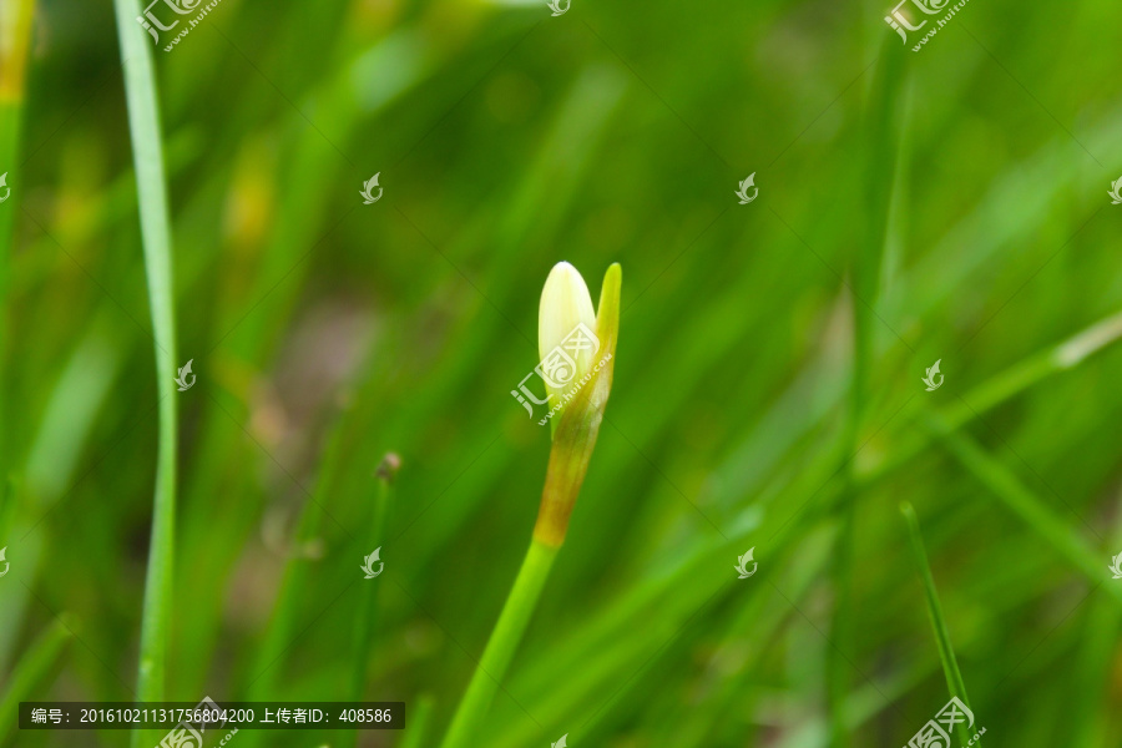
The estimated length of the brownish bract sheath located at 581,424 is 32 mm.
